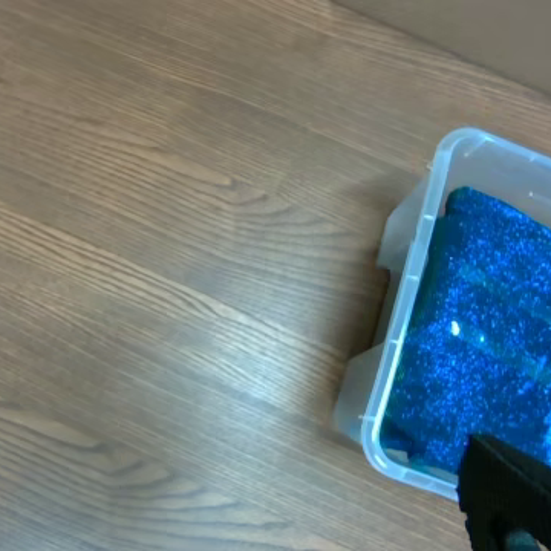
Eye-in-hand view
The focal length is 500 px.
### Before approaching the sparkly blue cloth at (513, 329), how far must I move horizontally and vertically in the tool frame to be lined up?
221 millimeters right / 125 millimeters down.

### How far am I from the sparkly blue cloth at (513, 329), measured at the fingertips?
352 millimeters.

